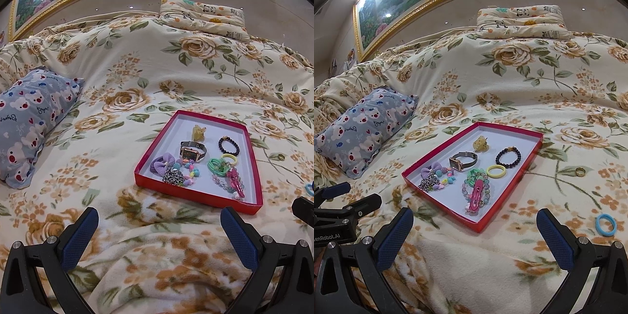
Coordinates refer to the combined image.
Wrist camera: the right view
Input: Could you estimate how far the spot at <367, 167> is from the camera? Use centimetres.
Output: roughly 50.6 cm
Input: In terms of distance from the camera, by what margin does the grey bear-print pillow seen at <362, 130> exceed the pink hair clip seen at <477, 196>? Use centimetres.
Output: roughly 26.9 cm
Input: What's the distance between the pink hair clip seen at <477, 196> and the grey bear-print pillow seen at <362, 130>? Use centimetres.
Output: roughly 57.5 cm
Input: Report the depth value at the spot at <513, 202>. Use centimetres.
Output: roughly 22.3 cm
Input: For this photo, is the spot at <519, 274> or the spot at <407, 98> closer to the camera?
Output: the spot at <519, 274>
Input: How far is the spot at <413, 80> from where the picture was taken? Use centimetres.
Output: roughly 72.8 cm
Input: From where this photo was taken, how far away is the spot at <518, 132>? Use centimetres.
Output: roughly 39.0 cm
